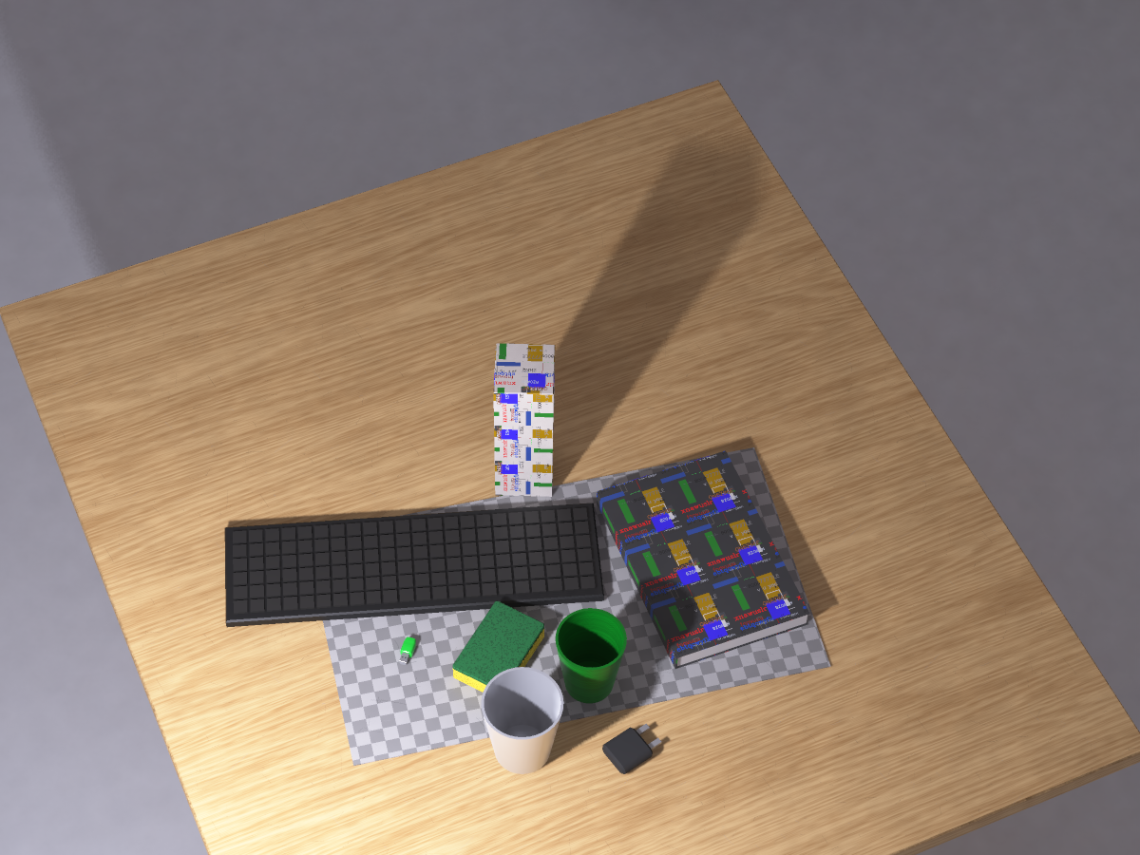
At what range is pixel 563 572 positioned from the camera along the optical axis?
280.6 cm

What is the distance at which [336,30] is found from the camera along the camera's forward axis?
425.2 centimetres

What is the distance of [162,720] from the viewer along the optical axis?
106.58 inches

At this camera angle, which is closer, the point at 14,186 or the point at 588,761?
the point at 588,761

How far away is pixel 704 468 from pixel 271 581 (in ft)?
1.732

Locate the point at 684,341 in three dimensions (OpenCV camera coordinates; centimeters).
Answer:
(14.3, -10.7, 302.8)

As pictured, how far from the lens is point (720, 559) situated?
2.811 m

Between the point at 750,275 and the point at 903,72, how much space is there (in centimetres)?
125.1

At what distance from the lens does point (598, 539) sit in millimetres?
2853

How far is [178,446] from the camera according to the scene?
2924mm

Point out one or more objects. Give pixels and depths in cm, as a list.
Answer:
- charger (629,749): 267.7 cm
- plug (407,650): 274.8 cm

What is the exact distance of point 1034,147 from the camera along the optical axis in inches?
162.11

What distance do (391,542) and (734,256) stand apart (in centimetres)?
61.6

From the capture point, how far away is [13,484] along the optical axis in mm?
3687

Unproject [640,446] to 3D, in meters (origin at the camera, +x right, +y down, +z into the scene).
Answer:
(0.086, 0.022, 2.934)

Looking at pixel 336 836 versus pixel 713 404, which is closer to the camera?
pixel 336 836

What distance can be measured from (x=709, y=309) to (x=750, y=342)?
72 millimetres

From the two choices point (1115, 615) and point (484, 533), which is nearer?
point (484, 533)
